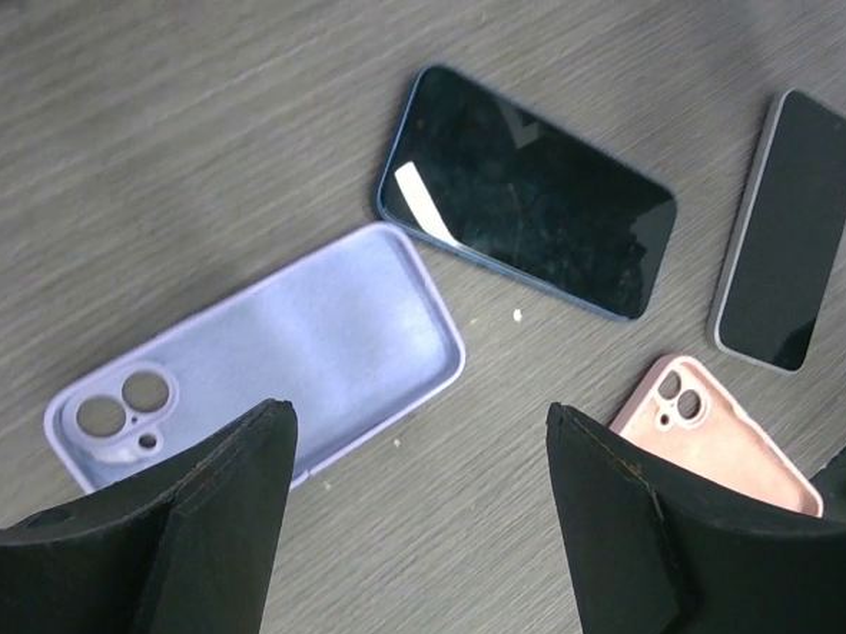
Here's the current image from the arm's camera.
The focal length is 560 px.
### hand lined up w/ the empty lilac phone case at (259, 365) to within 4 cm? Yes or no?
No.

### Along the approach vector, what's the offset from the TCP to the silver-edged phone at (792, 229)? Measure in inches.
Approx. 6.4 in.

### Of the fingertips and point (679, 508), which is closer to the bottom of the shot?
Point (679, 508).

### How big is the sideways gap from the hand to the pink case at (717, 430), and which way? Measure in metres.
Right by 0.159 m.

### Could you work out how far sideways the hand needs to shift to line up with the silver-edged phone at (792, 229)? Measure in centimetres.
Right by 20.3 cm.

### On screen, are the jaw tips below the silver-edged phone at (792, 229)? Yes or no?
Yes.

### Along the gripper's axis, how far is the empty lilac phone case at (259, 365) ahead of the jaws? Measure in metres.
Approx. 0.056 m.

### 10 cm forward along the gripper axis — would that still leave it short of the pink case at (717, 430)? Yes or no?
No.

